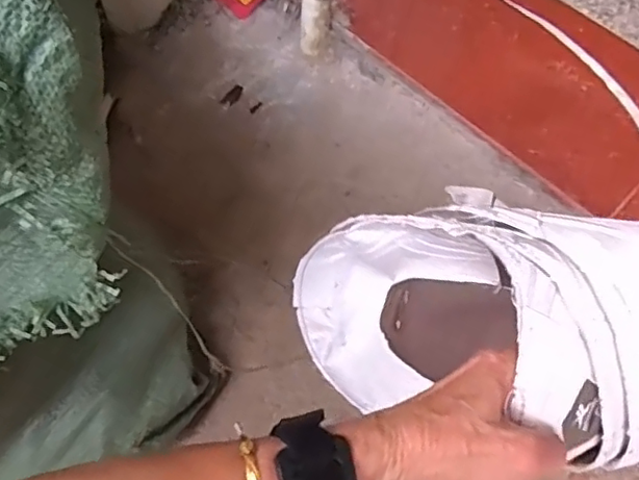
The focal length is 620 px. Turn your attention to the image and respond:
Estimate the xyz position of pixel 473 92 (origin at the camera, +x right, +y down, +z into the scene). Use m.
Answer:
(0.160, -0.155, 0.629)

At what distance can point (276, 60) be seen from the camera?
0.685m

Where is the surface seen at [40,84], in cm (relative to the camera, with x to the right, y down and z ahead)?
(-11.5, -6.5, 25.8)

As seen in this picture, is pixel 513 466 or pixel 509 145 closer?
pixel 513 466

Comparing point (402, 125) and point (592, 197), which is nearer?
point (592, 197)

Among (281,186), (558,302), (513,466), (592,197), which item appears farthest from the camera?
(281,186)

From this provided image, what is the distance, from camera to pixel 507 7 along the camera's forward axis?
67.0cm

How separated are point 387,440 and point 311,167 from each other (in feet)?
1.208

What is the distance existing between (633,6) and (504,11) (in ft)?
0.489

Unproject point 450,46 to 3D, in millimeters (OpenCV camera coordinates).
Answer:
(142, -211, 653)

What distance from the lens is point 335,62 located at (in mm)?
670

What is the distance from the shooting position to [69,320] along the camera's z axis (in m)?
0.328

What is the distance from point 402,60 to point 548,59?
15.8cm

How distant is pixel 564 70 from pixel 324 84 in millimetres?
256

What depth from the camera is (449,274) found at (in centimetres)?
43.8

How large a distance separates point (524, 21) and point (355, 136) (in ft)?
0.762

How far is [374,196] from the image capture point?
0.615m

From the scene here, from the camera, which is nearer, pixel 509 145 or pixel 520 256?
pixel 520 256

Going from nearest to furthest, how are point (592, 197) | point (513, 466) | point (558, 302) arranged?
point (513, 466)
point (558, 302)
point (592, 197)

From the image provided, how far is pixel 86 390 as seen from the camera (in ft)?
1.551

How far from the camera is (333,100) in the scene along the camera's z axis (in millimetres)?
658

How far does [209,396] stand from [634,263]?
14.59 inches

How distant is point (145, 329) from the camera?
1.604 feet
